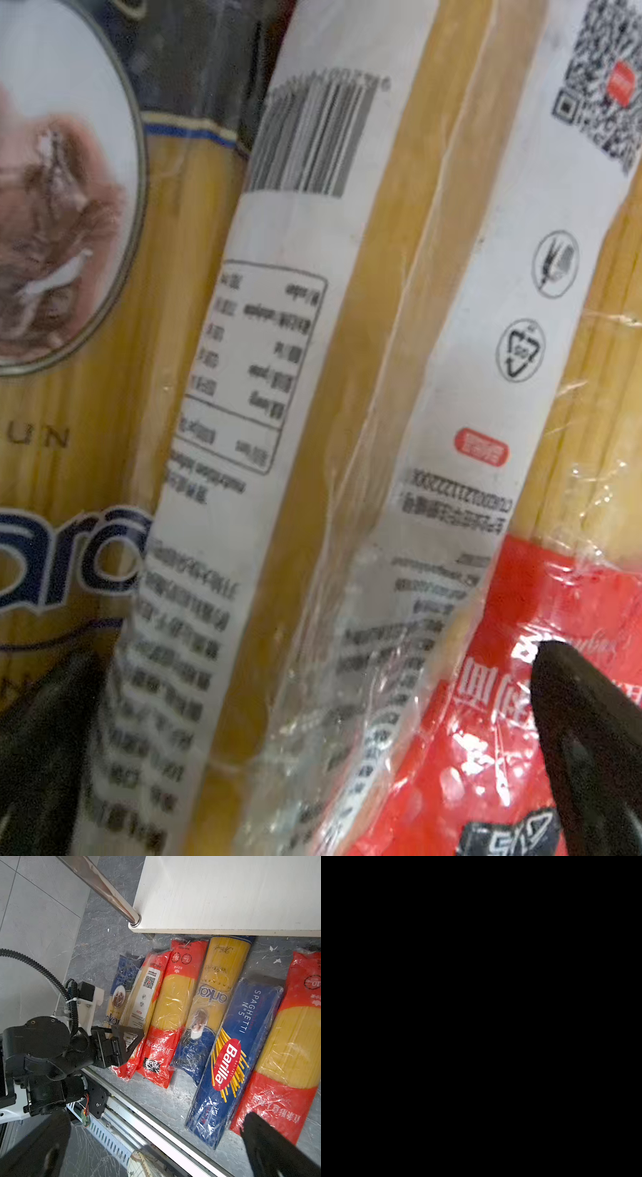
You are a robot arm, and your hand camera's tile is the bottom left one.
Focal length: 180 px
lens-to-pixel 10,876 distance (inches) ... 20
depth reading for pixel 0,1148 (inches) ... 28
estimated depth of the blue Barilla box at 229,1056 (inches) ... 11
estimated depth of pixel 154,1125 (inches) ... 15
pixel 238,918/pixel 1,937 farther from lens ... pixel 1,937
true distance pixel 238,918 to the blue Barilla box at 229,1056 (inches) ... 8
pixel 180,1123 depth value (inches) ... 14
